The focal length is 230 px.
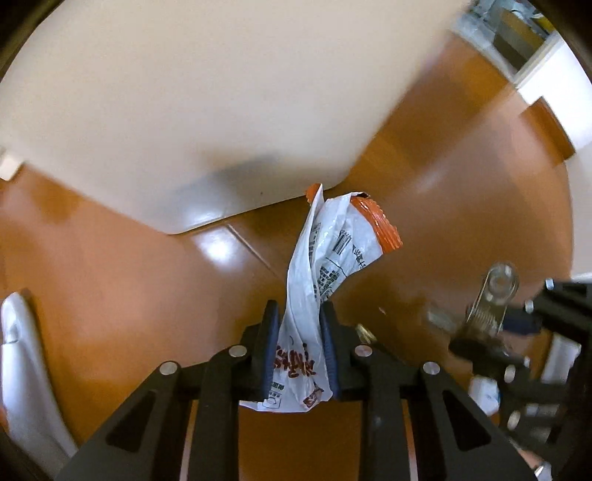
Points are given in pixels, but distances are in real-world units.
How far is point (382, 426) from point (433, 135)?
262 mm

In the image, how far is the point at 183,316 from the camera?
0.468ft

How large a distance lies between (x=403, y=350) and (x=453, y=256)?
95 millimetres

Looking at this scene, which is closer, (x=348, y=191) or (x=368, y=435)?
(x=368, y=435)

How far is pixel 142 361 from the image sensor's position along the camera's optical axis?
0.132 meters

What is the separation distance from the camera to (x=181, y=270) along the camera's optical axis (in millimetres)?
148

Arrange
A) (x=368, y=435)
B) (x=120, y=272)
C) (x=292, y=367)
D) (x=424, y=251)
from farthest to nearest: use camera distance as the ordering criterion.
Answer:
(x=424, y=251) > (x=120, y=272) > (x=292, y=367) > (x=368, y=435)

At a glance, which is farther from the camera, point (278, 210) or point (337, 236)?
point (278, 210)

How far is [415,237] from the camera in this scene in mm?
168

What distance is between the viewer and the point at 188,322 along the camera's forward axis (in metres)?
0.142

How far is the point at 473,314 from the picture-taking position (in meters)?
0.109

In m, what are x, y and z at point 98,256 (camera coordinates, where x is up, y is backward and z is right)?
(-0.005, -0.142, -0.167)

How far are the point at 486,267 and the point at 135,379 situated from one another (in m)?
0.339

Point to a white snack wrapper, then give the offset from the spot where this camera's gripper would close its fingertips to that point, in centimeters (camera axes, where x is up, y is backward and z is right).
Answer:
(325,258), offset (3.1, 1.6, 1.6)

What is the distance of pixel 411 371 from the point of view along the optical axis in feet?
0.227

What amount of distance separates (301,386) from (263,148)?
117 mm

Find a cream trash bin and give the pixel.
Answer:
[207, 111]

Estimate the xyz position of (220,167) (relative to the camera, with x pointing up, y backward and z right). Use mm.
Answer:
(38, -94, -33)

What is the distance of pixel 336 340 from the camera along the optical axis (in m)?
0.091
